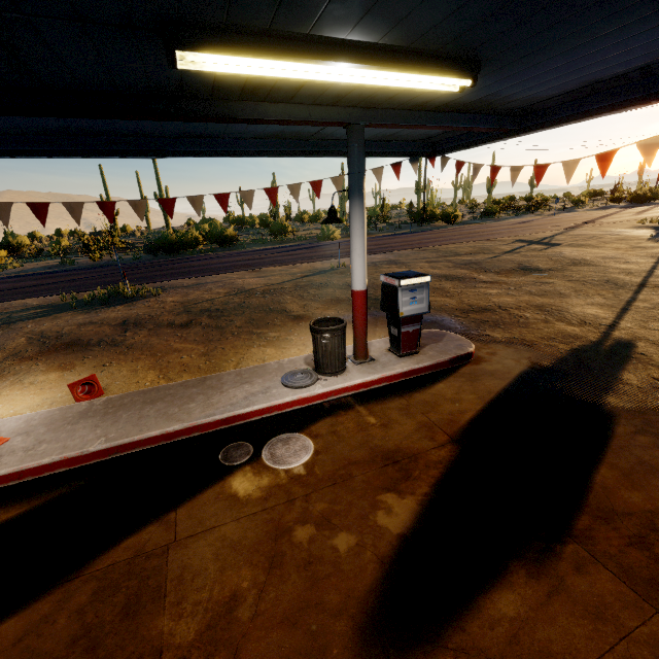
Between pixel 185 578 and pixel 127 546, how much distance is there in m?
0.77

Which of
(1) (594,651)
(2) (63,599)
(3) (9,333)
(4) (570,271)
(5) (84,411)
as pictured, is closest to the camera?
(1) (594,651)

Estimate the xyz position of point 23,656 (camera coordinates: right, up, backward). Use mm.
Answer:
(-2233, -2384, -2402)

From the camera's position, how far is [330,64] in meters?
3.04

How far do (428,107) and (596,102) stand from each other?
93.8 inches

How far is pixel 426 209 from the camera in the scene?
36.2 metres

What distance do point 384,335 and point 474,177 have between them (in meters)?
3.90

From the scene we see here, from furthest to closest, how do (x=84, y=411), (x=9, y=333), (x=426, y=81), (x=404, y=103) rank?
(x=9, y=333) → (x=84, y=411) → (x=404, y=103) → (x=426, y=81)

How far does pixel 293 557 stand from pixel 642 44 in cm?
600

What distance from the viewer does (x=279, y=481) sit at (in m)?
3.83

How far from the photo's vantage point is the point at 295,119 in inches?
178

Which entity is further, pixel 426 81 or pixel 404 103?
pixel 404 103

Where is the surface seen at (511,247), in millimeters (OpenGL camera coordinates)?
(9394, 4231, -17031)

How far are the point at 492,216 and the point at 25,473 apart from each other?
1555 inches

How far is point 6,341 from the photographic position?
27.8ft

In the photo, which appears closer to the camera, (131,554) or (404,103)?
(131,554)

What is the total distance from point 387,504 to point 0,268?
92.8ft

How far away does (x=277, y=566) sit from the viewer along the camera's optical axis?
2.91m

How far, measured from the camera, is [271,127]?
223 inches

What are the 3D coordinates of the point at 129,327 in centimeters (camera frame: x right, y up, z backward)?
(-548, 4, -902)

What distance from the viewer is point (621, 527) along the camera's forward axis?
3.17 metres

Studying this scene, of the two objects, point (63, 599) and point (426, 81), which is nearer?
point (63, 599)

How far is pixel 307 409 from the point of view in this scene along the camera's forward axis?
5.18 m
